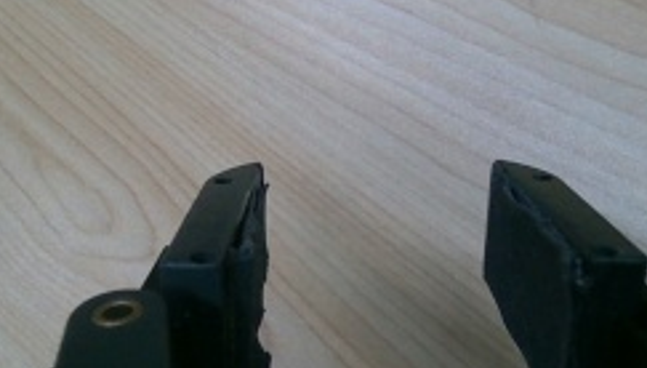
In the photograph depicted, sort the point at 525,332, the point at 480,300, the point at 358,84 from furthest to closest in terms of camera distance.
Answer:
1. the point at 358,84
2. the point at 480,300
3. the point at 525,332

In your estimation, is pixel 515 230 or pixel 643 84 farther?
pixel 643 84

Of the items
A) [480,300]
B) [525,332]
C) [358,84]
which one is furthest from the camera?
[358,84]

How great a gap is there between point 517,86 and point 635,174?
3.2 cm

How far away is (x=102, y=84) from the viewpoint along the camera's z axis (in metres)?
0.155

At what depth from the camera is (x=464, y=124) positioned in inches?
5.23

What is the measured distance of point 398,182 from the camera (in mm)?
131

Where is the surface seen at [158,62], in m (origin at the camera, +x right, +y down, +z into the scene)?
(-0.044, -0.032, 0.153)

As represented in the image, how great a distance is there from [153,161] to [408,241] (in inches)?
2.60

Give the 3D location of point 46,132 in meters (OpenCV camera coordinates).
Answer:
(-0.073, -0.014, 0.153)

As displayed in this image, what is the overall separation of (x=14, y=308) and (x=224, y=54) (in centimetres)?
8.0

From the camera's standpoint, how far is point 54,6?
16.6 centimetres

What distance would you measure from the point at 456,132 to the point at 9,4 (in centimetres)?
13.5

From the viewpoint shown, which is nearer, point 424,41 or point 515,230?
point 515,230

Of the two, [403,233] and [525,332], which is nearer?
[525,332]

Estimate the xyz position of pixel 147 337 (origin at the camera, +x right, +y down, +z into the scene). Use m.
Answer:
(-0.019, 0.016, 0.063)

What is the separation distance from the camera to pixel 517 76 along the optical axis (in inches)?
5.28

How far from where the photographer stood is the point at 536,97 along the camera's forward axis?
0.432ft

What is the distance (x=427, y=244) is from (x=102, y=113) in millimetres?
90

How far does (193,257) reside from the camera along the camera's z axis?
7.1 centimetres

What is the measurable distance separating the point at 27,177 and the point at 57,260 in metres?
0.025

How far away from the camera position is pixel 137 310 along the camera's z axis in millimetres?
67

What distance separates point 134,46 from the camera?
15.6cm
